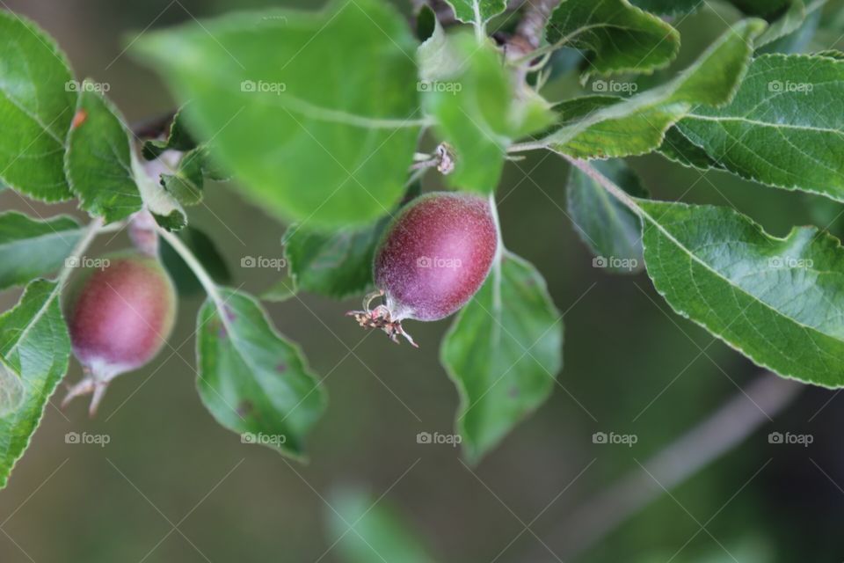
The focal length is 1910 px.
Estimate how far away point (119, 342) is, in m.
0.33
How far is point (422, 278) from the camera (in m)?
0.31
